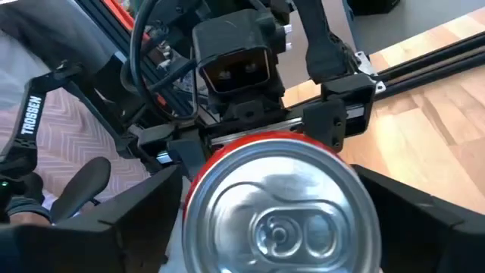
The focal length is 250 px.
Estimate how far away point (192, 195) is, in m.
0.08
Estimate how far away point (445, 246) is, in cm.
6.1
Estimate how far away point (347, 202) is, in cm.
7.3
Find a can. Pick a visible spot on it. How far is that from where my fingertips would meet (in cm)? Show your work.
Where the fingertips would meet: pixel (265, 177), depth: about 10.9 cm
Can: pixel (280, 215), depth: about 7.4 cm
Ahead = object depth - fingertip depth = 7.4 - 10.9 = -3.5 cm
Right of the fingertips: about 0.1 cm
Down from the fingertips: about 0.6 cm
Total distance = sqrt(ahead^2 + right^2 + down^2) = sqrt((-3.5)^2 + 0.1^2 + 0.6^2) = 3.6 cm
